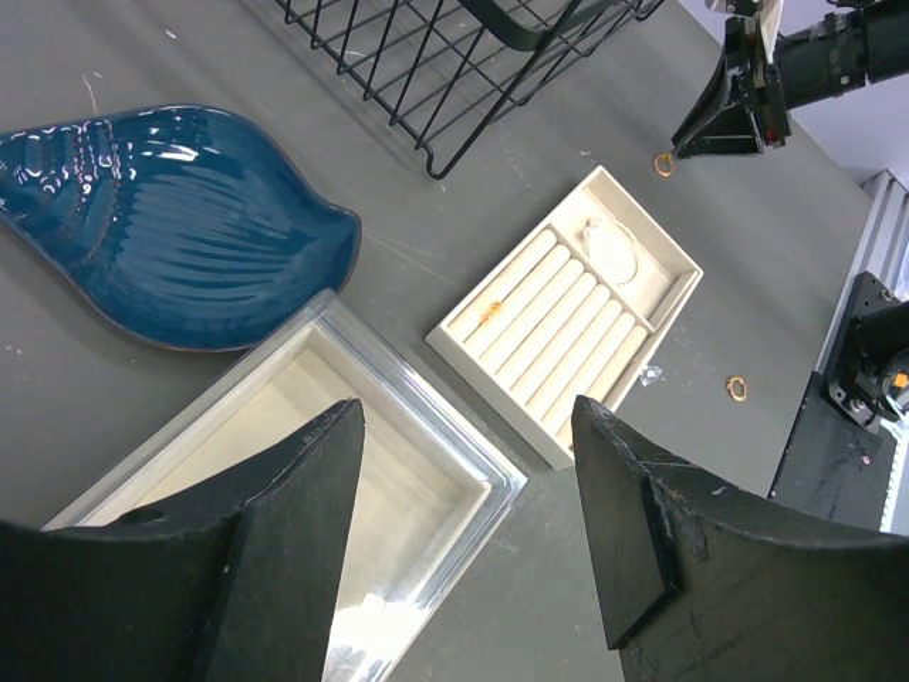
To reach the blue leaf-shaped dish @ (172,212), the tray @ (570,318) would have to move horizontally in the image, toward the left.
Toward the blue leaf-shaped dish @ (172,212), the tray @ (570,318) must move in the image in this vertical direction: up.
